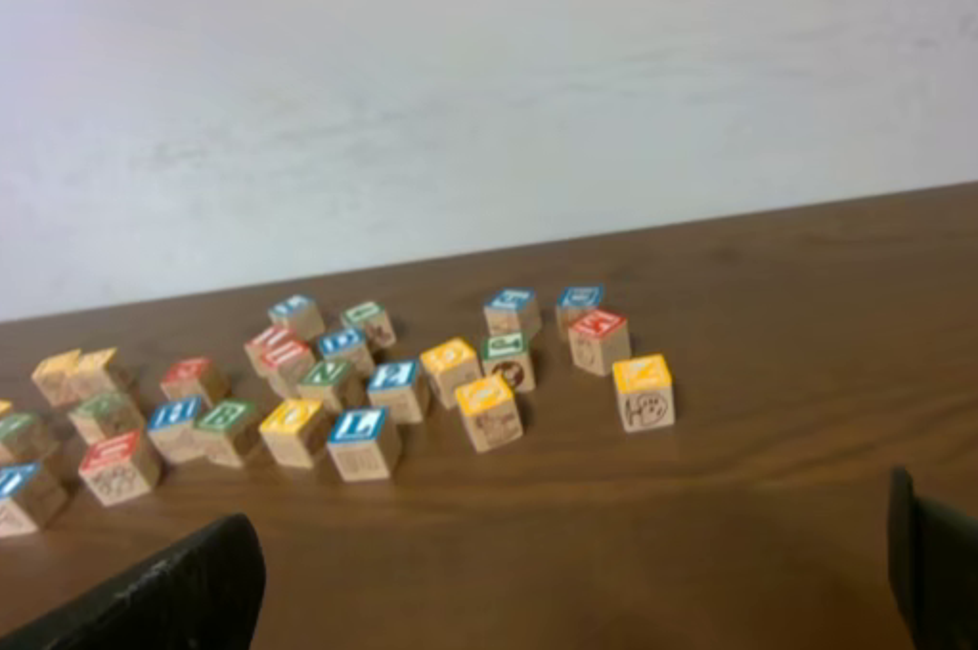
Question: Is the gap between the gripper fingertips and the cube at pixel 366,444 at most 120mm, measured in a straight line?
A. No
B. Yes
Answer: A

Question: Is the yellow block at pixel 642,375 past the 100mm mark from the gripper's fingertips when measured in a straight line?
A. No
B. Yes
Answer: B

